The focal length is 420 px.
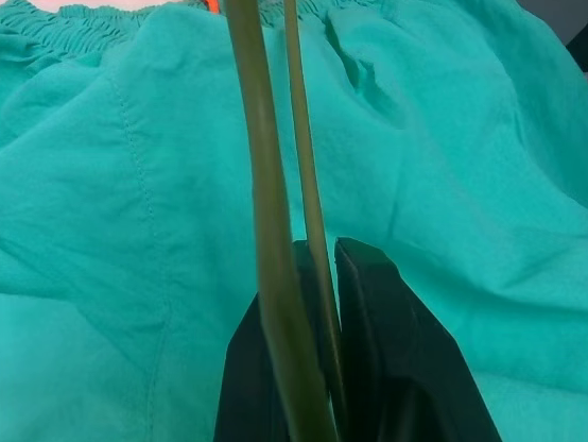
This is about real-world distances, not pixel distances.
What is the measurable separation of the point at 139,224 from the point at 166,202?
0.040 ft

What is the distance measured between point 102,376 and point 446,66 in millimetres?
171

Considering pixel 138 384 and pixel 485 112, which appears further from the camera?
pixel 485 112

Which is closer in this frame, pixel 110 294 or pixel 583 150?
pixel 110 294

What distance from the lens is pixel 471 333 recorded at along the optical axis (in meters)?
0.142

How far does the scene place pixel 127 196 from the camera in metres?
0.148

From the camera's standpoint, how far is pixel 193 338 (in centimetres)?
14.2

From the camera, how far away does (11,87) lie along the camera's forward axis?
18.3cm

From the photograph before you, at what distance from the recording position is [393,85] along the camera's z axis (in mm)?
151

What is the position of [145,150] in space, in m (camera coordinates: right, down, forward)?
(-0.053, -0.025, 0.149)

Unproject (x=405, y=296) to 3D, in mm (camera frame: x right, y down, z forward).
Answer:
(19, 13, 73)

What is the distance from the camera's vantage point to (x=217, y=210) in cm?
15.0

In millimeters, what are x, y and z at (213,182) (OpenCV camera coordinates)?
(-29, -14, 151)

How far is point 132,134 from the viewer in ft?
0.487

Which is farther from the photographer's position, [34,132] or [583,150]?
[583,150]

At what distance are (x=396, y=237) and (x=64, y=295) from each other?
0.117 meters

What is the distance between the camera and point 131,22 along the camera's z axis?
21.3cm

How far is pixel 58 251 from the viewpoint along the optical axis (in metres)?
0.146

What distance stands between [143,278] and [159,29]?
0.089 m
